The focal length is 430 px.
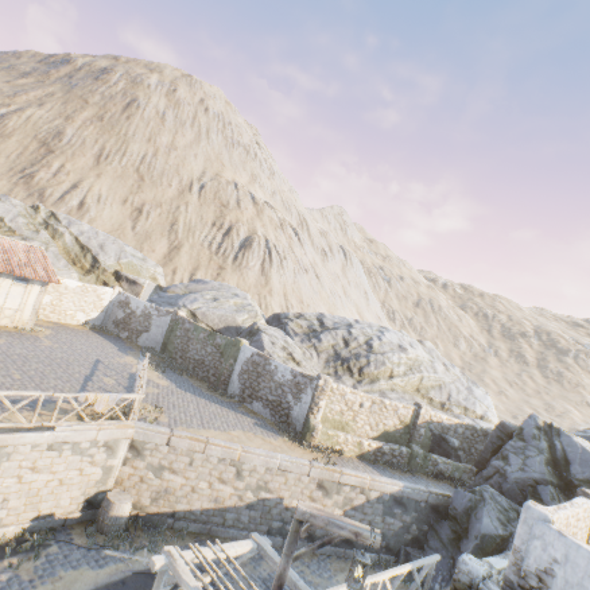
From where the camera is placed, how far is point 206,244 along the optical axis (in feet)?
195

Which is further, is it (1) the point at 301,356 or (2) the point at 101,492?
(1) the point at 301,356

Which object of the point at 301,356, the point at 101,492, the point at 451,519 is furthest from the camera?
the point at 301,356

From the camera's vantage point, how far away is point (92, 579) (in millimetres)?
13421

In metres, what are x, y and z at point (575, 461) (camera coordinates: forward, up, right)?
(20.08, -7.16, 12.26)

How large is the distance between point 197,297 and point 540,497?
2403 centimetres

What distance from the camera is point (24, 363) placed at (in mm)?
19165

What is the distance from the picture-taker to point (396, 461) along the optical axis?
75.5ft

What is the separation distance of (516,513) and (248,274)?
43842 millimetres

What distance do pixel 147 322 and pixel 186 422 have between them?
13.4 meters

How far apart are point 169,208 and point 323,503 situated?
170 ft

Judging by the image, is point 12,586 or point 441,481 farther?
point 441,481

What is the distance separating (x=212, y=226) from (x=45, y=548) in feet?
173

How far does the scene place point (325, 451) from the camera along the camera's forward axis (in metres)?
21.2

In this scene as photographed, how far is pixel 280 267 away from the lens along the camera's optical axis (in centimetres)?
6381

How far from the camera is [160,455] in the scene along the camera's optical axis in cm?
1690

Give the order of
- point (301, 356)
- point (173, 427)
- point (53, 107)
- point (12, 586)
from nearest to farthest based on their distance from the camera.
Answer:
point (12, 586) < point (173, 427) < point (301, 356) < point (53, 107)

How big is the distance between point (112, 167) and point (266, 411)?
172ft

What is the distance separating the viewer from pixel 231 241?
61.0 m

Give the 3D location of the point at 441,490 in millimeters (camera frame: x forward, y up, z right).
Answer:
(21271, -8986, 6747)

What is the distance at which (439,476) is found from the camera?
23528 mm

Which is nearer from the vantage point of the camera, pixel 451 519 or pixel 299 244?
pixel 451 519

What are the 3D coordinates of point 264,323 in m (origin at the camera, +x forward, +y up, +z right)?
(33.08, -2.05, -2.38)
